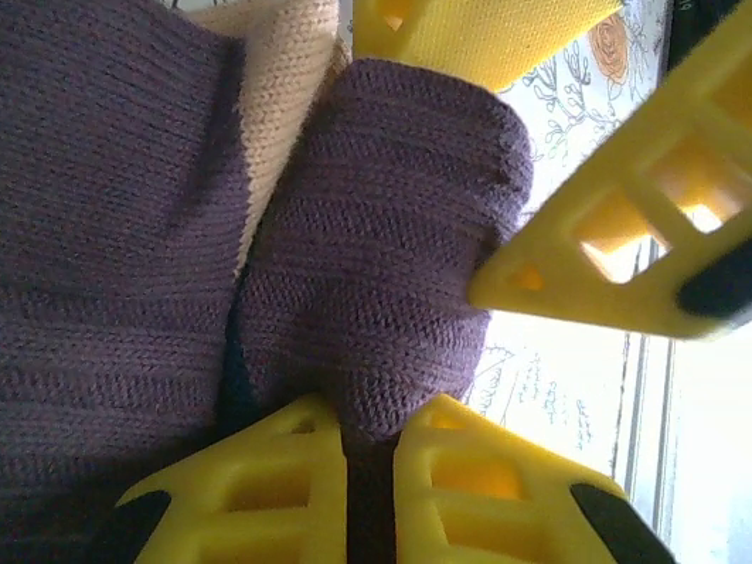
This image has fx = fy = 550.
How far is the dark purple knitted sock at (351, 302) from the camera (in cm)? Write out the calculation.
Physical size ≈ 4.0 cm
Edges: (248, 270), (482, 344)
Size in the image = √((482 − 248)² + (344 − 270)²) = 245 px
Distance = focal length × physical size / size in the image = 550 × 4.0 / 245 = 9.0 cm
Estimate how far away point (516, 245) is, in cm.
8.1
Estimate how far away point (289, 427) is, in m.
0.080
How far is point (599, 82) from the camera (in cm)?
22.2
